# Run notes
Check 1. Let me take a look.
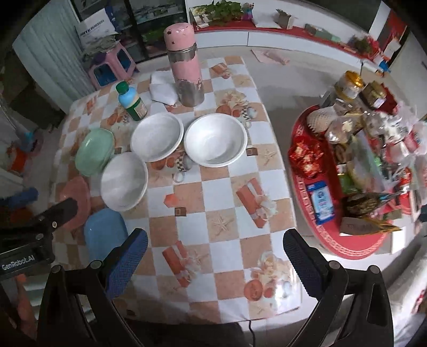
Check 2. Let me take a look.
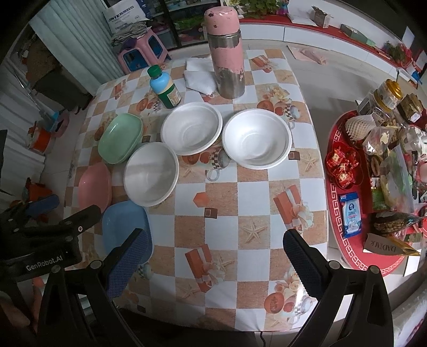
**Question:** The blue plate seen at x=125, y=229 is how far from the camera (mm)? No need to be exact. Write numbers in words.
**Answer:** Three hundred twenty-four millimetres

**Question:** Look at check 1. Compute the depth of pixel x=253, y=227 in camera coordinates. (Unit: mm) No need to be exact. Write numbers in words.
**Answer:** Three hundred thirteen millimetres

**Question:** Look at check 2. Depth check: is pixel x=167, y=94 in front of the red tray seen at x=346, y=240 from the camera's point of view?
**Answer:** Yes

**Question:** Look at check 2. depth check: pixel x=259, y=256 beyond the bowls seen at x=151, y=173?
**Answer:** No

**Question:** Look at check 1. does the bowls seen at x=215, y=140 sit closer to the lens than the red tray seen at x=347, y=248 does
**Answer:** Yes

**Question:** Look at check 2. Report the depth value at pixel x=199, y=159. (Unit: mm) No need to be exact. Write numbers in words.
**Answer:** Three hundred thirty-eight millimetres

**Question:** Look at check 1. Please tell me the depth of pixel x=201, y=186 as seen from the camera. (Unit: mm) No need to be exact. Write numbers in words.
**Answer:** Three hundred forty-five millimetres

